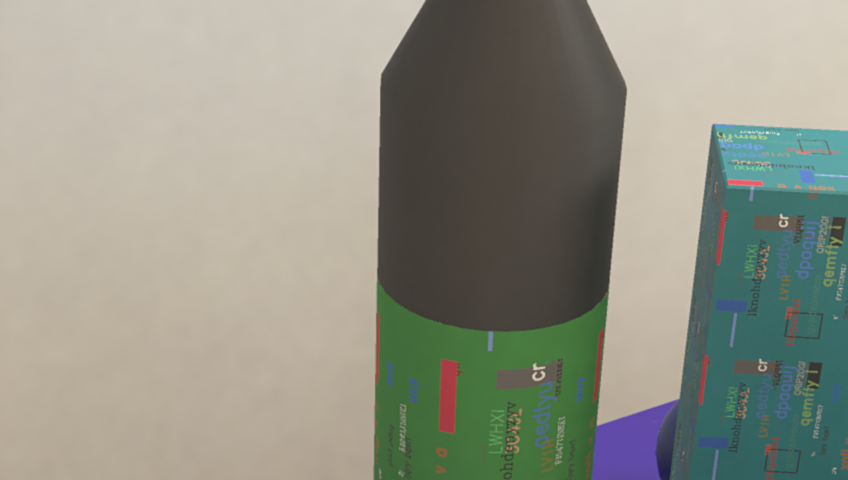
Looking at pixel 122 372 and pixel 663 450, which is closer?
pixel 663 450

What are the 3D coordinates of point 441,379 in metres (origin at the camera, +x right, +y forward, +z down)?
(0.006, 0.588, 0.051)

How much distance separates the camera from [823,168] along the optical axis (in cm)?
56.2

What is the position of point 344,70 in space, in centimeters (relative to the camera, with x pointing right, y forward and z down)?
(-4.6, 92.9, -9.7)

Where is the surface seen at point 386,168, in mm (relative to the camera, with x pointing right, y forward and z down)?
(-13, 576, -25)

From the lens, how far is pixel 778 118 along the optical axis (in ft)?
3.718

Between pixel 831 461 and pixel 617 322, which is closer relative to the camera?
pixel 831 461

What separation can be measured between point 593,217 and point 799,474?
0.415 ft

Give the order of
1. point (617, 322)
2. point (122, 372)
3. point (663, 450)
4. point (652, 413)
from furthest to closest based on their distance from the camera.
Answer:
point (617, 322)
point (122, 372)
point (652, 413)
point (663, 450)

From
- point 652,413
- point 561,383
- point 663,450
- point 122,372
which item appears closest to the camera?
point 561,383

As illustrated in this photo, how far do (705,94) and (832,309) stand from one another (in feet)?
1.764

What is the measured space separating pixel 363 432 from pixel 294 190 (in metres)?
0.191

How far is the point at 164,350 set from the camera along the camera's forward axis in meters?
0.945

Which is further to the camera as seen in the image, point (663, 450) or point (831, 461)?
point (663, 450)

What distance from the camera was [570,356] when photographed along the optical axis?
1.936 feet

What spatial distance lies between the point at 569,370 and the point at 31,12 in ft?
1.228

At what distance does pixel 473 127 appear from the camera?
54.0 centimetres

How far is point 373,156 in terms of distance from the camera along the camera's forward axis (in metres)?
0.965

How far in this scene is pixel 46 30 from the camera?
2.708ft

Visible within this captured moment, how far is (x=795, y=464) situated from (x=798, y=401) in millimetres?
27

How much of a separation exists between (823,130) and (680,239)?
544 mm

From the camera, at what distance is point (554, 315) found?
0.577 meters

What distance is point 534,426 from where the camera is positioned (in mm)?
596
